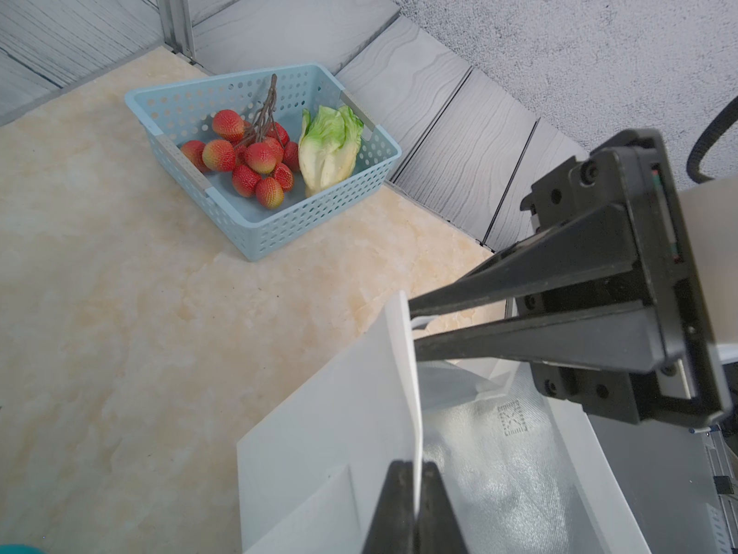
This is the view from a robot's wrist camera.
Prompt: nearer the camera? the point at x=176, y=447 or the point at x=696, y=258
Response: the point at x=696, y=258

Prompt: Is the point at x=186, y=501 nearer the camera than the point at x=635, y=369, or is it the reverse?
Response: the point at x=635, y=369

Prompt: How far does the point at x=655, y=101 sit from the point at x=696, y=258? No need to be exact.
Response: ~49 centimeters

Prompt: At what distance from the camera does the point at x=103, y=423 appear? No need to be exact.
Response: ~30 centimeters

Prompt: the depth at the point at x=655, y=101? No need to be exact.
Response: ~41 centimeters

